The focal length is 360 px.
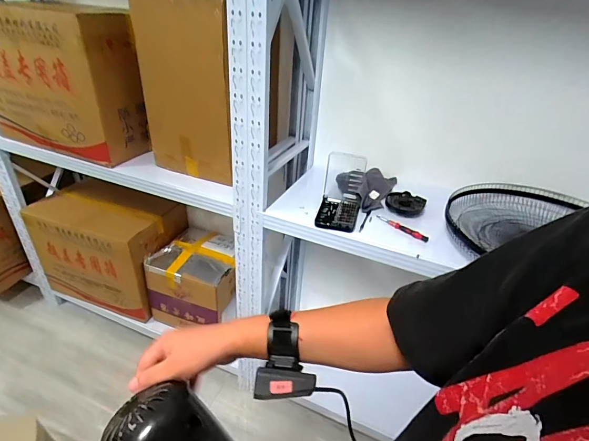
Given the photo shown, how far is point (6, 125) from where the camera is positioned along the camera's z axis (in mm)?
1340

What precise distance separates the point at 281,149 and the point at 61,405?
1381 millimetres

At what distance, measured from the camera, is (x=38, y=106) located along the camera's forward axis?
1.20 m

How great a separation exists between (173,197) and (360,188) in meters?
0.59

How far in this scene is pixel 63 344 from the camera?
1.70m

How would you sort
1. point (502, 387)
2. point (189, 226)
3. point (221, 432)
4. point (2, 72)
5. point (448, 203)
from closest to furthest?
point (502, 387) < point (221, 432) < point (448, 203) < point (2, 72) < point (189, 226)

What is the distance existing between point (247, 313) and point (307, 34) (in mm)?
919

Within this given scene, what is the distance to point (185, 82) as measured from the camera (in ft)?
3.46

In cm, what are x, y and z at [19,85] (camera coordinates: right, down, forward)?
(-92.2, -45.3, 120.4)

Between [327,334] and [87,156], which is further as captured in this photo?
[87,156]

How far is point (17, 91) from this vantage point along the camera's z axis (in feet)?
4.00

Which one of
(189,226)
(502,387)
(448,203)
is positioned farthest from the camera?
(189,226)

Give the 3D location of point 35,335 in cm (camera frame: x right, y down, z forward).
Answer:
(-124.8, 55.3, 172.8)

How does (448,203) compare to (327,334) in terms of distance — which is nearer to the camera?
(327,334)

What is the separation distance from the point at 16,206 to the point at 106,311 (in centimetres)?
61.9

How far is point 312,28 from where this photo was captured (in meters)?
1.01

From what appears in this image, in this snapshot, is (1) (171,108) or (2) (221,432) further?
(1) (171,108)

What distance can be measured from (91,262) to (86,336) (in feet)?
1.48

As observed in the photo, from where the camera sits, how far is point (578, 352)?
0.20m

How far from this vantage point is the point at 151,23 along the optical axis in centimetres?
100.6

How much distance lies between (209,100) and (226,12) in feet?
0.88

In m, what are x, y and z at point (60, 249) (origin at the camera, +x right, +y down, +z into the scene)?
(-1.036, 0.127, 1.590)

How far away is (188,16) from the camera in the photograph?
0.95 m
